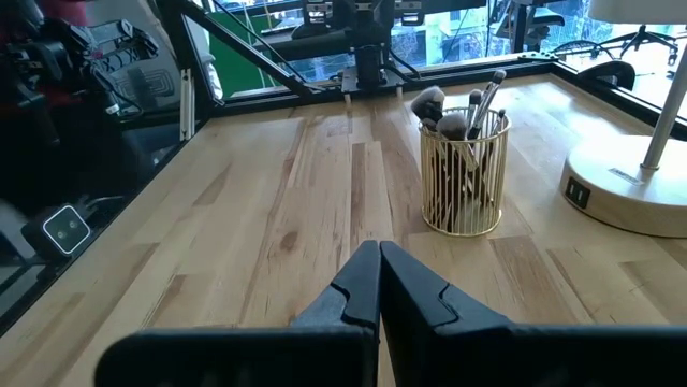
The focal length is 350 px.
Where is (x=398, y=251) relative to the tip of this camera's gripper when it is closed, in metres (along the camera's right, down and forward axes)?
(0.003, -0.002, -0.010)

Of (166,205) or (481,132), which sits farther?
(166,205)

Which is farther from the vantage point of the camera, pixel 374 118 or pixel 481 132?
pixel 374 118

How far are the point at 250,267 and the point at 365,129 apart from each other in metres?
0.33

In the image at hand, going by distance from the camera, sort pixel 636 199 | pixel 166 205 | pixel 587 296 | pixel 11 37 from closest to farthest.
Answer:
pixel 587 296
pixel 636 199
pixel 166 205
pixel 11 37

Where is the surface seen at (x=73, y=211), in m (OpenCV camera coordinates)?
(-0.324, 0.021, 0.405)

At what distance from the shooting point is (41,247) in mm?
370

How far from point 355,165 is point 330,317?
435mm

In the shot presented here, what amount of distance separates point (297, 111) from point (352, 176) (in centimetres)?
30.9

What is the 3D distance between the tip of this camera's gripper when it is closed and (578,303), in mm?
232

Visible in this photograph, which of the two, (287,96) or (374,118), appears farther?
(287,96)

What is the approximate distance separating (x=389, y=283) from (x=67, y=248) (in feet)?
1.46

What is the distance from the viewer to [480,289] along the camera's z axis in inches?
11.25

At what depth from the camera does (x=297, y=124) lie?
0.66m

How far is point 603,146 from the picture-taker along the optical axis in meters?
0.38

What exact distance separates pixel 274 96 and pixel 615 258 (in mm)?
680

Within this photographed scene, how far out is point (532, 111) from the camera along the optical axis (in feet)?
1.84

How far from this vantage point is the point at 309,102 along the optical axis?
745mm

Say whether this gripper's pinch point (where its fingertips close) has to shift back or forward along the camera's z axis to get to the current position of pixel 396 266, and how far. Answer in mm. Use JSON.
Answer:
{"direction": "back", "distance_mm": 22}

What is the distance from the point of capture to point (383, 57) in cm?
71.5

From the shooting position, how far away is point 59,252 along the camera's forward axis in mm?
379

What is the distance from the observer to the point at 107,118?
75.8 centimetres

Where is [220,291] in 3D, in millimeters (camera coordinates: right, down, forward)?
(-121, 91, 325)

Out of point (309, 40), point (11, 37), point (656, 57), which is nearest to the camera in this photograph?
point (11, 37)

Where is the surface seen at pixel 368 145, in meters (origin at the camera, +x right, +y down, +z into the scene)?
(0.029, -0.074, 0.540)

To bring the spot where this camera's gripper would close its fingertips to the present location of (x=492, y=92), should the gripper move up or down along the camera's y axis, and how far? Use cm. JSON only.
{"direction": "up", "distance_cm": 10.6}
